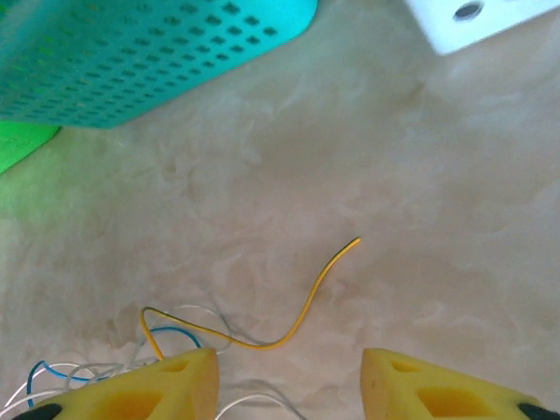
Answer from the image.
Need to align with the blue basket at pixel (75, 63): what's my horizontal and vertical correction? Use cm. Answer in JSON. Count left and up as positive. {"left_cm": 9.9, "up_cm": 6.8}
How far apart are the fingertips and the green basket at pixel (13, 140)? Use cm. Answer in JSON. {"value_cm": 35.6}
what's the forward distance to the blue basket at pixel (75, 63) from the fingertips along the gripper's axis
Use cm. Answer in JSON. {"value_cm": 11.8}
